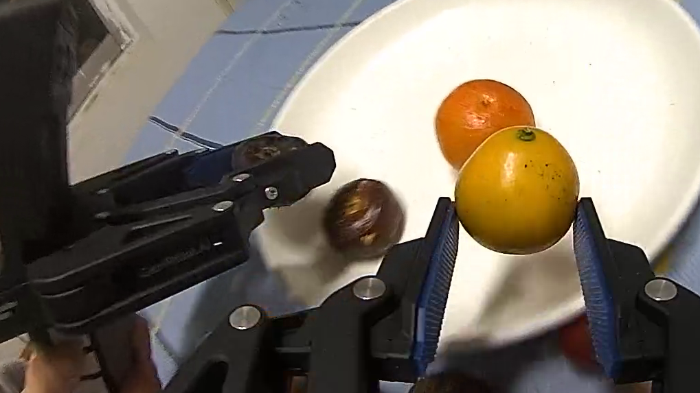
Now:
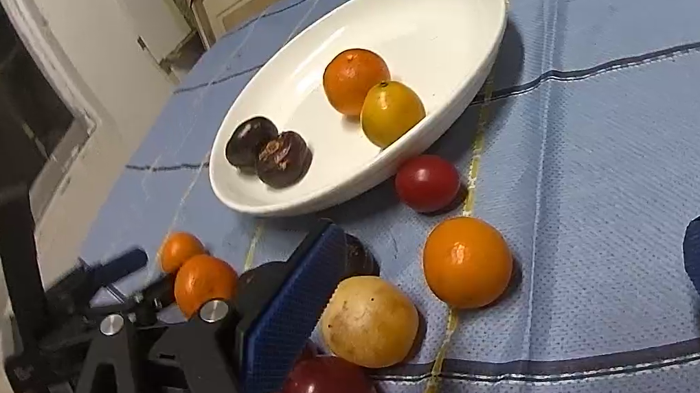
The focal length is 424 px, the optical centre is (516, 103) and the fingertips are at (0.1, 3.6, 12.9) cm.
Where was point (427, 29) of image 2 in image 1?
[576, 48]
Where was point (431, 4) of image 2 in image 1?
[579, 12]
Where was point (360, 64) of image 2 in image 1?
[498, 111]
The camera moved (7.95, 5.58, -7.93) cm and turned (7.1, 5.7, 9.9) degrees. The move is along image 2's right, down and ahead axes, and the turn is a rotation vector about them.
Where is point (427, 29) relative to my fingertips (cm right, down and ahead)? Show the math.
Same point in image 1: (576, 48)
Lens distortion: small
With the camera's turn undone = (576, 48) rotated by (-7.1, -5.7, -9.9) degrees = (528, 95)
Shift in x = 528 − 427 = 101 px
Pixels from centre = 528 − 516 = 12 px
Depth = (focal length × move right − pixels from centre × move ahead) / shift = (424 × 7.95 − 12 × (-7.93)) / 101 = (3370.8 − (-95.16)) / 101 = 3465.96 / 101 = 34.3 cm
Right of the camera ≈ -7.4 cm
Down from the camera ≈ -6.2 cm
From the fingertips = (right, down, depth) − fingertips = (-7.4, -6.2, 34.3) − (0.1, 3.6, 12.9) = (-7.5, -9.8, 21.4) cm
Between the fingers? no
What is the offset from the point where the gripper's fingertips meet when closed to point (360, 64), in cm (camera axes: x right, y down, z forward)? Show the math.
Same point in image 1: (498, 111)
Lens distortion: small
With the camera's turn undone = (498, 111) rotated by (-7.1, -5.7, -9.9) degrees = (461, 171)
Shift in y = 171 − 64 = 107 px
Pixels from centre = 171 − 103 = 68 px
Depth = (focal length × move down − pixels from centre × move ahead) / shift = (424 × 5.58 − 68 × (-7.93)) / 107 = (2365.92 − (-539.24)) / 107 = 2905.16 / 107 = 27.2 cm
Right of the camera ≈ -10.6 cm
Down from the camera ≈ -2.7 cm
From the fingertips = (right, down, depth) − fingertips = (-10.6, -2.7, 27.2) − (0.1, 3.6, 12.9) = (-10.7, -6.3, 14.3) cm
Between the fingers? no
